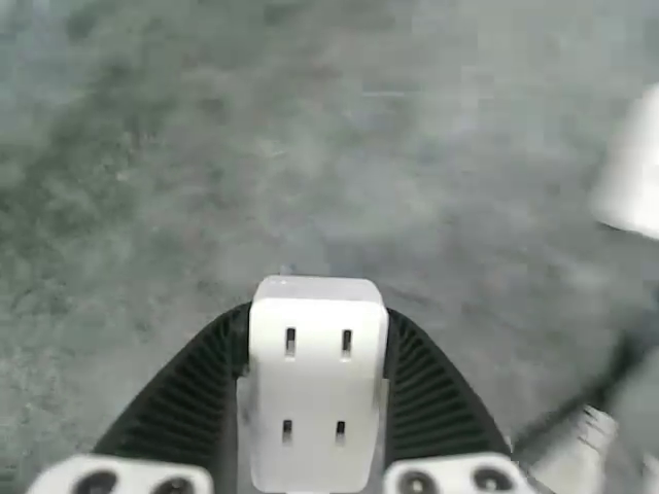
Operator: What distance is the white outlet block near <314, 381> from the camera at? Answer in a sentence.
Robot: The estimated depth of the white outlet block near <314, 381> from the camera is 11.0 cm.
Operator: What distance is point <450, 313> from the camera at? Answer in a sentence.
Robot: The estimated depth of point <450, 313> from the camera is 18.1 cm.
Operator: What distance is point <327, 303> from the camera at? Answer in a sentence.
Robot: The estimated depth of point <327, 303> from the camera is 10.9 cm.
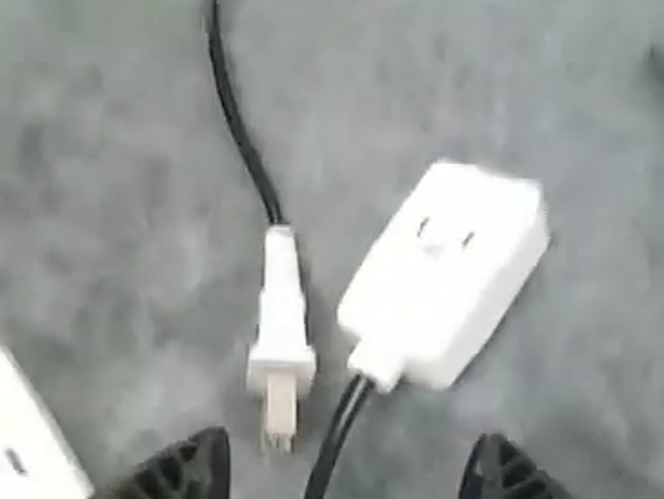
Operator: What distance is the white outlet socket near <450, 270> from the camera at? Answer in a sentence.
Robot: The estimated depth of the white outlet socket near <450, 270> from the camera is 18.6 cm.
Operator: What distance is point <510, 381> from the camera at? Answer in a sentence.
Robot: The estimated depth of point <510, 381> from the camera is 19.9 cm.
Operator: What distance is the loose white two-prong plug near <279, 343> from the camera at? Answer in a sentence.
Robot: The estimated depth of the loose white two-prong plug near <279, 343> from the camera is 17.6 cm.
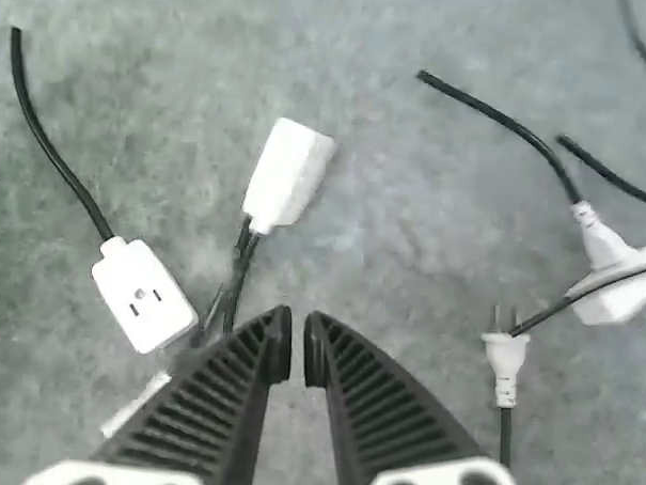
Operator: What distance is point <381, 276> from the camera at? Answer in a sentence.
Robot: The estimated depth of point <381, 276> from the camera is 26.1 cm.
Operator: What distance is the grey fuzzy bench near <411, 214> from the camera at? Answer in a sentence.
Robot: The estimated depth of the grey fuzzy bench near <411, 214> from the camera is 27.1 cm.
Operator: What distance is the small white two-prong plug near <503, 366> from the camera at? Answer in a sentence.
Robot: The estimated depth of the small white two-prong plug near <503, 366> from the camera is 25.1 cm.
